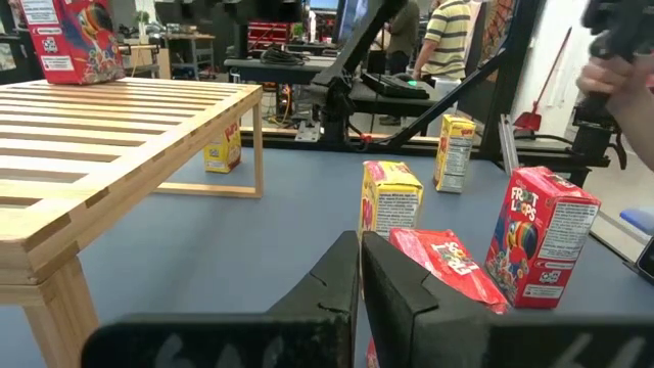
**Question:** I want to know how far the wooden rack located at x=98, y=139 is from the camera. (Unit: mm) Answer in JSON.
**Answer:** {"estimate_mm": 203}

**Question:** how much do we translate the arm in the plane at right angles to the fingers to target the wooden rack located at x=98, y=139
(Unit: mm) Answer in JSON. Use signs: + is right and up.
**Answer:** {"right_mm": -153, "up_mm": 14}

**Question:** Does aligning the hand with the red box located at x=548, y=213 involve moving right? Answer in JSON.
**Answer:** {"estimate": true}

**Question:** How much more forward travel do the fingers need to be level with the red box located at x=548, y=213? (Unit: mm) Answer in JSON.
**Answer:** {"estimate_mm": 167}

